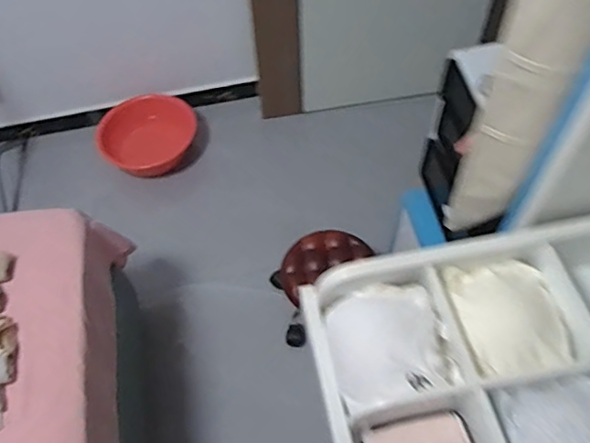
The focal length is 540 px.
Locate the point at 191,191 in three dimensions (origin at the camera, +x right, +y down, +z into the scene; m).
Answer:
(-0.386, -0.111, 1.980)

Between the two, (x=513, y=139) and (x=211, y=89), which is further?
(x=211, y=89)

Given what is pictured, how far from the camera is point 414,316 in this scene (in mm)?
585

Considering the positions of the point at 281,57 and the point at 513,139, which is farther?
the point at 281,57

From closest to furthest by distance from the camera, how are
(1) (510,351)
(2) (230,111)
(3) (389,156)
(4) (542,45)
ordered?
(4) (542,45) → (1) (510,351) → (3) (389,156) → (2) (230,111)

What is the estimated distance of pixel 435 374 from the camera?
0.569 m

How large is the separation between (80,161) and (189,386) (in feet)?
3.063

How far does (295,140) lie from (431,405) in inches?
60.72

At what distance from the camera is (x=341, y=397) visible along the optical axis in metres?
0.598

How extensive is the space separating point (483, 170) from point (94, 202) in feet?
5.081

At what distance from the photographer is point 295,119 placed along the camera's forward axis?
2.078 metres

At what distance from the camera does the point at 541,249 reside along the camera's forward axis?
2.135 feet

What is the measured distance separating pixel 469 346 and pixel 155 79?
6.105ft

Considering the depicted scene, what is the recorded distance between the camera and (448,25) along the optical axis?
184.9cm

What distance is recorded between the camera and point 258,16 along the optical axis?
176.1 centimetres

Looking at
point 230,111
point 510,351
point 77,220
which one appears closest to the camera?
point 510,351

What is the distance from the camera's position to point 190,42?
2100mm

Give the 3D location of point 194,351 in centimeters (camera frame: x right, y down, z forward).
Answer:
(-32.3, 41.5, 169.7)

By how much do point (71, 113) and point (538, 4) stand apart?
2006 millimetres

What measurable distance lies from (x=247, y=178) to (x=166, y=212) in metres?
0.325

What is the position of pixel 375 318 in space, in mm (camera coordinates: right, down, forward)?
(92, 112, 624)

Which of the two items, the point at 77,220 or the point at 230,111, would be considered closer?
the point at 77,220

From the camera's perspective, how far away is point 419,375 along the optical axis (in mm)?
570
